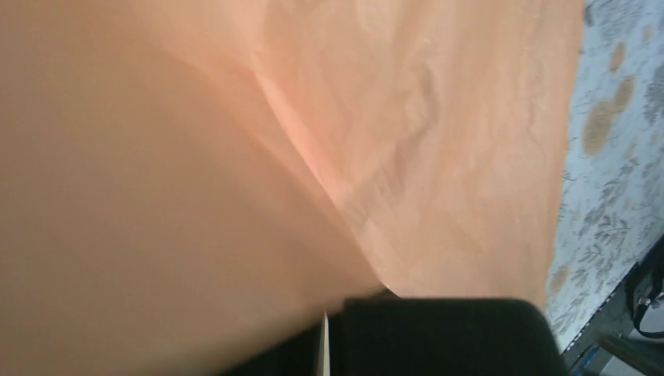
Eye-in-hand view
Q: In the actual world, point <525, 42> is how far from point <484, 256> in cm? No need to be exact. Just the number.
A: 14
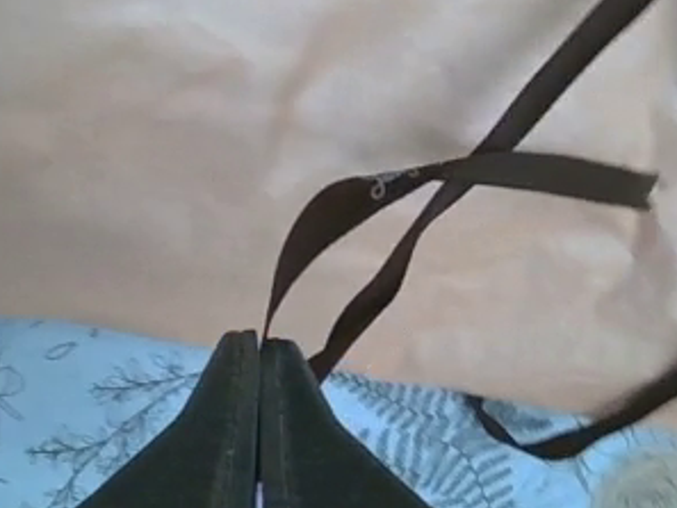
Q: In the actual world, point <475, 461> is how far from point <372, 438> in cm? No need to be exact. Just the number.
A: 3
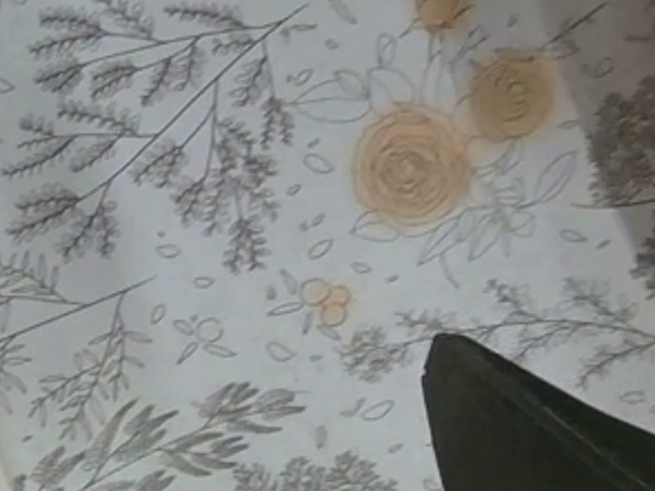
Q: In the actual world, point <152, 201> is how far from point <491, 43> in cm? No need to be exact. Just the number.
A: 12
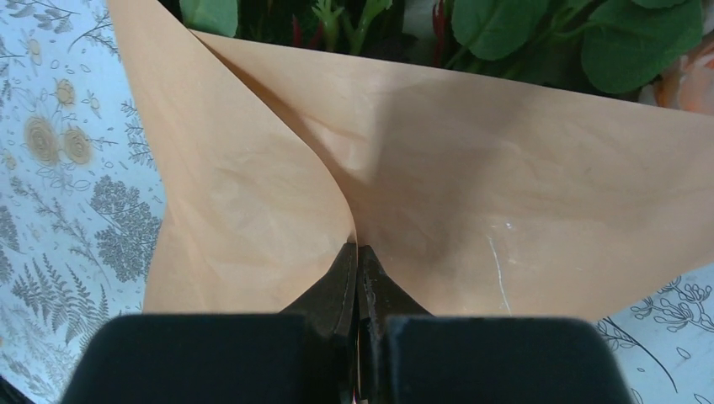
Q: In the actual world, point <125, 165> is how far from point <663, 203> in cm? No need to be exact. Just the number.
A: 32
